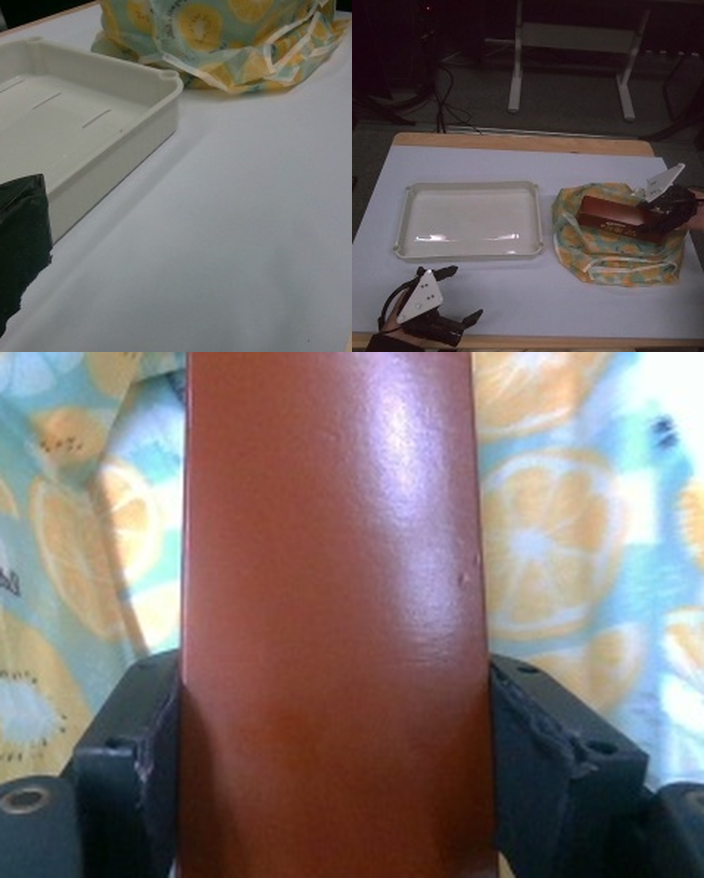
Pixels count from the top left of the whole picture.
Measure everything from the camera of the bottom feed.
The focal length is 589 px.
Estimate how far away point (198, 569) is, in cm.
9.0
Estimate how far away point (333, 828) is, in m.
0.084
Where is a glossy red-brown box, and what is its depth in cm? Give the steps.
Location: (327, 655)
Endpoints: (184, 670), (486, 670)
Apparent size = 486 - 184 = 302 px
Physical size: about 4.5 cm
Depth = focal length * physical size / apparent size = 589 * 4.5 / 302 = 8.8 cm
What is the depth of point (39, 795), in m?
0.066
